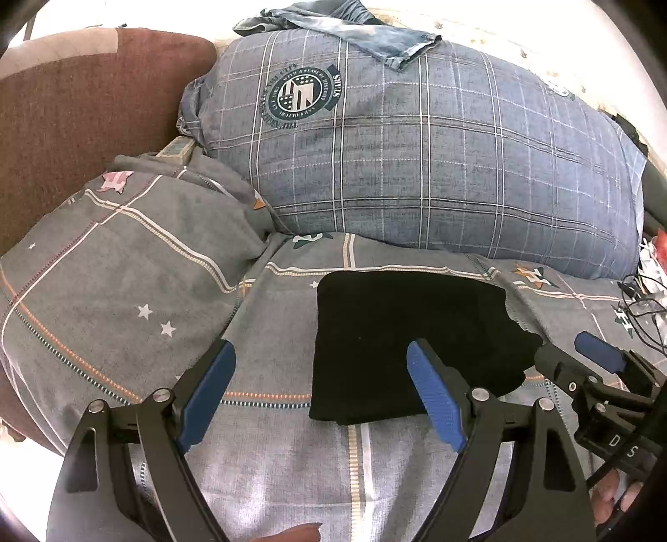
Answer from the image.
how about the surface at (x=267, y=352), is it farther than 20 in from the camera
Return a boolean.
False
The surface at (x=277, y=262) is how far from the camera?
Approximately 0.392 m.
